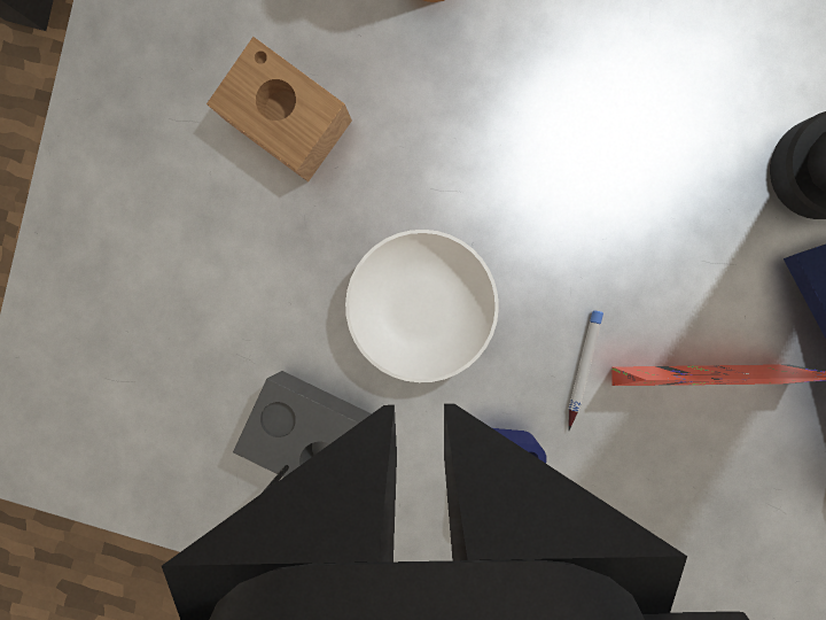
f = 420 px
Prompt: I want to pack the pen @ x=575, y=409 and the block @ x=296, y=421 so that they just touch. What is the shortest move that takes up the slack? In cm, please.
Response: 17.9

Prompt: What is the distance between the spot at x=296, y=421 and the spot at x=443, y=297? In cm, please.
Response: 16.8

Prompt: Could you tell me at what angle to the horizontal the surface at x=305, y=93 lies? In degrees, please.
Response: 0

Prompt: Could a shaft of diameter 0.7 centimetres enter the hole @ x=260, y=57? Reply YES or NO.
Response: YES

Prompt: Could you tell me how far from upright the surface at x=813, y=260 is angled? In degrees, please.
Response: 78

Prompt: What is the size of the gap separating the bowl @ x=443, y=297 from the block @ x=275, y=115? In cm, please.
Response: 9.1

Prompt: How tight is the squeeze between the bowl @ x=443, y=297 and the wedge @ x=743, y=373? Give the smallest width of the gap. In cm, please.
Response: 11.7

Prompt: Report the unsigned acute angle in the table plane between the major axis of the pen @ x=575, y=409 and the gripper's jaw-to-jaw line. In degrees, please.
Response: 76

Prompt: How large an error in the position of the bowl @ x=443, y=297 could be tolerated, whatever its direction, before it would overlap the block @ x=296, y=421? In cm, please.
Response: 4.7

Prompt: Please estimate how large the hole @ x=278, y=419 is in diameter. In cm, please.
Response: 3.1

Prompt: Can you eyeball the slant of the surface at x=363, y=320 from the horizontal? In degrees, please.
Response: 52

